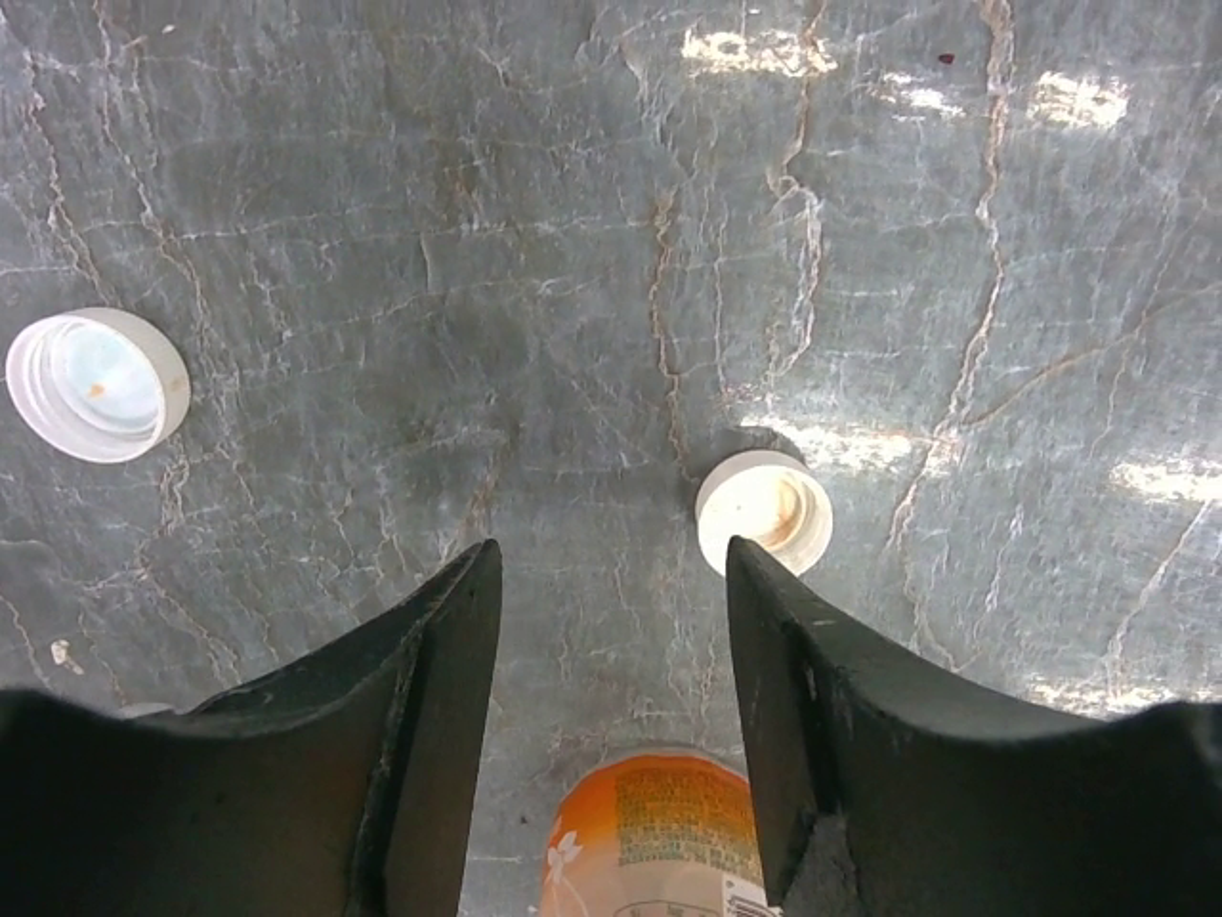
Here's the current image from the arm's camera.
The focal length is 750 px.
The small white round plastic cap at pixel column 100, row 383 is how far from the camera?
Estimated at 0.160 meters.
Test: the small white round plastic cap at pixel column 100, row 383 width greater than 0.062 meters?
no
